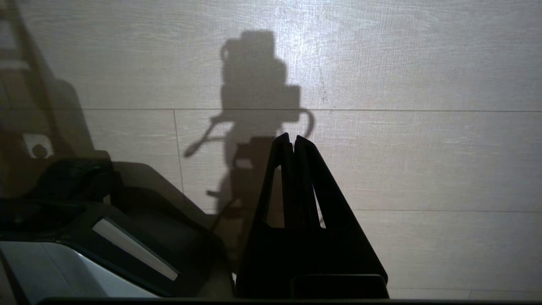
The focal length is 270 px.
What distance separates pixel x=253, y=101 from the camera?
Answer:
45.8 cm.
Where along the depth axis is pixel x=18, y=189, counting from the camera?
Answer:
51.4 cm.
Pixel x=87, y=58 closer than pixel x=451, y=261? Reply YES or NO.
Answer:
YES.
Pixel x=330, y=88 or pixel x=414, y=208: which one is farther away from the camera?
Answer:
Pixel x=414, y=208.
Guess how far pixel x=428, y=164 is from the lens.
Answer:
49.4 cm.
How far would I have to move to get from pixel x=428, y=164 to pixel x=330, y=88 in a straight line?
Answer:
23.1 cm.
